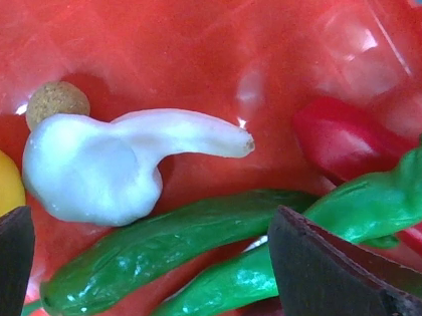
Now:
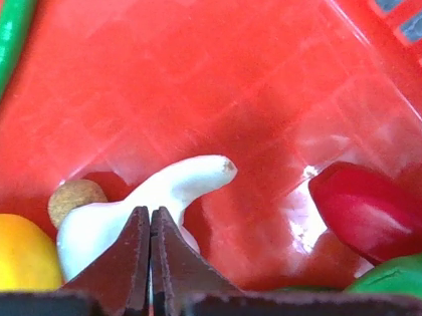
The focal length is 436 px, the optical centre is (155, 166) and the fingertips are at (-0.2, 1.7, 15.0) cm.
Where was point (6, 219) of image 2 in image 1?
out of view
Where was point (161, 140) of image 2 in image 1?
[137, 61]
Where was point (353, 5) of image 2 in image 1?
out of view
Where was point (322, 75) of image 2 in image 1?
[306, 1]
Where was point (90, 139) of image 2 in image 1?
[61, 58]
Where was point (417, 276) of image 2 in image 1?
[385, 188]
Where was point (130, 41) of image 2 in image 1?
out of view
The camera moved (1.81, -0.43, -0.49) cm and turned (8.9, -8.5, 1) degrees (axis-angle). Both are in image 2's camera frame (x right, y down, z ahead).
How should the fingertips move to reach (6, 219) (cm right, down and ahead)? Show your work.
Match in image 1: out of view, so can't triangulate
Estimated depth: about 18.5 cm
Right of the camera = (x - centre x) * depth / focal length = (6 - 155) * 18.5 / 436 = -6.3 cm
Down from the camera = (y - centre y) * depth / focal length = (219 - 166) * 18.5 / 436 = 2.2 cm
From the fingertips = (right, down, depth) - fingertips = (-6.3, 2.2, 18.5) - (-0.2, 1.7, 15.0) = (-6.1, 0.5, 3.5) cm
Between the fingers? no
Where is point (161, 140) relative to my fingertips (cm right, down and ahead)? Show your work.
Match in image 1: (137, 61)
Lens distortion: small
Without the rotation = (137, 61) rotated by (-8.9, 8.5, -1) degrees = (200, 130)
Shift in x = 200 - 161 = 39 px
Pixels from centre = 200 - 155 = 45 px
Depth = (focal length * move right - pixels from centre * move ahead) / shift = (436 * 1.81 - 45 * (-0.49)) / 39 = (789.16 - (-22.05)) / 39 = 811.21 / 39 = 20.8 cm
Right of the camera = (x - centre x) * depth / focal length = (161 - 155) * 20.8 / 436 = 0.3 cm
Down from the camera = (y - centre y) * depth / focal length = (140 - 166) * 20.8 / 436 = -1.2 cm
From the fingertips = (right, down, depth) - fingertips = (0.3, -1.2, 20.8) - (-0.2, 1.7, 15.0) = (0.5, -2.9, 5.8) cm
Between the fingers? no
